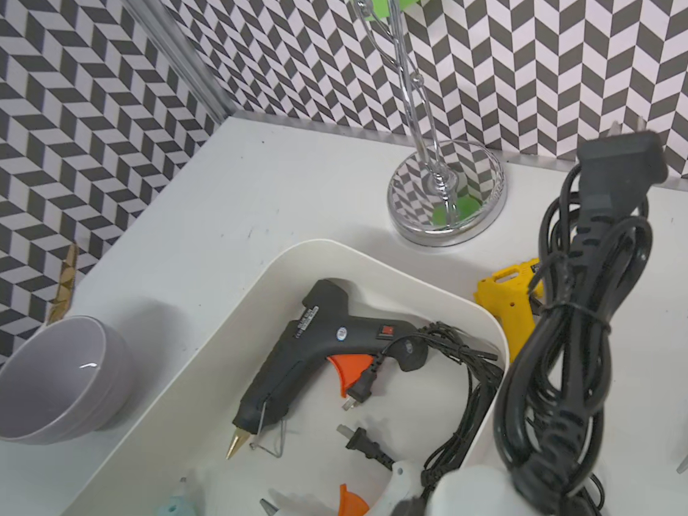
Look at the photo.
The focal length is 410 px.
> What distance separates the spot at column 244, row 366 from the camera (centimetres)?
43.3cm
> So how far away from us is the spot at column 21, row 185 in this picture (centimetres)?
63.3cm
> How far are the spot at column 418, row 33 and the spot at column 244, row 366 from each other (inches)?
14.9in
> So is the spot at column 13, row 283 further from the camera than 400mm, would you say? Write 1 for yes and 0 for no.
1
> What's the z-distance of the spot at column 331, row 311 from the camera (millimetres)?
413mm
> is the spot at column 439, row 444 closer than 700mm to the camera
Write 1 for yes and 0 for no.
1
